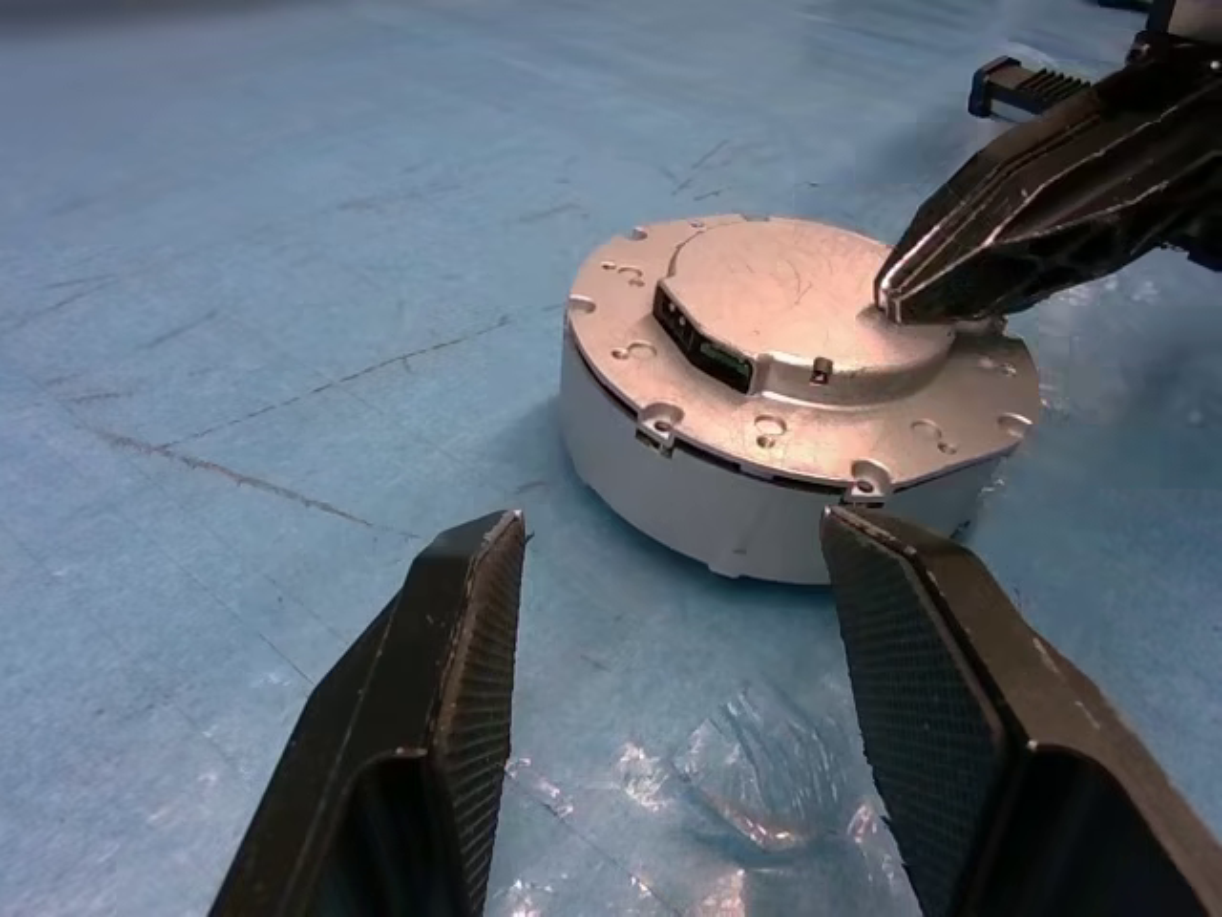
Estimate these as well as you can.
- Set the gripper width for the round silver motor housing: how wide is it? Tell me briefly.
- Close to 0.093 m.
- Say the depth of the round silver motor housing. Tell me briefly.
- 0.135 m from the camera.
